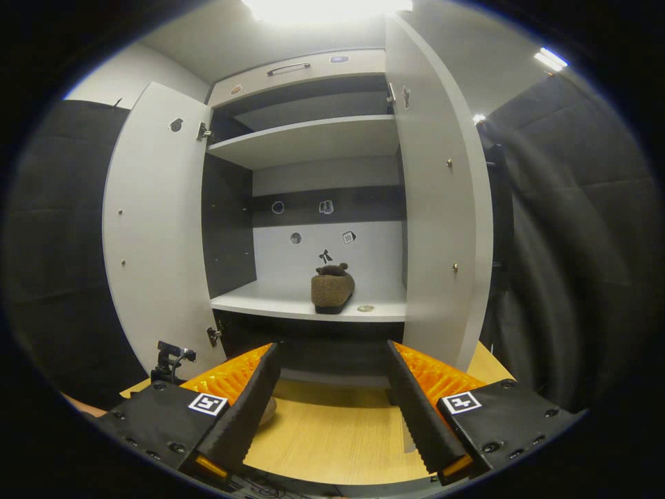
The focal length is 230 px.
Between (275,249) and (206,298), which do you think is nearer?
(206,298)

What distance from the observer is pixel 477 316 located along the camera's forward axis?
0.435 feet

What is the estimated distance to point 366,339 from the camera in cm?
60.8

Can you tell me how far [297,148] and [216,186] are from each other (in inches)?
10.37

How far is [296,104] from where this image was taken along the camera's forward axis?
53.6cm

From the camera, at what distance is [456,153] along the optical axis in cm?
14.0

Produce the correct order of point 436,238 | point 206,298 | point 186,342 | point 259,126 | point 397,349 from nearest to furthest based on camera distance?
point 397,349, point 436,238, point 186,342, point 206,298, point 259,126

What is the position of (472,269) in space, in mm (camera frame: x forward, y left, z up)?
(135, -99, -16)

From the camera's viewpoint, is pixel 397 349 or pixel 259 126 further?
pixel 259 126

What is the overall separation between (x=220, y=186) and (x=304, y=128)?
0.316 metres

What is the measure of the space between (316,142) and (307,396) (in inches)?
31.12

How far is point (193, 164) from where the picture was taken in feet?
1.458

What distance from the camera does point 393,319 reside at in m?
0.402

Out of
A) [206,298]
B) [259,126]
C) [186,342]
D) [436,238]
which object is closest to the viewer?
[436,238]

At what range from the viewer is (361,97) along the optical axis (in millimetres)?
505

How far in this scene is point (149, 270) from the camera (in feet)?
1.073

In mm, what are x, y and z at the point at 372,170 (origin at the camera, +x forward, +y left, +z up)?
(696, -133, 300)

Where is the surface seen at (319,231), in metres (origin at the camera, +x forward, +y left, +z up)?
(0.752, 0.043, 0.068)

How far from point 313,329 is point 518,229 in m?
1.028

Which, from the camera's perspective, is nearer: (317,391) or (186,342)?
(186,342)

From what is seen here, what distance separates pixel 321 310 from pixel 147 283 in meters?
0.369

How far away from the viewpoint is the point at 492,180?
0.919 meters

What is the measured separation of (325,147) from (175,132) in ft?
1.371
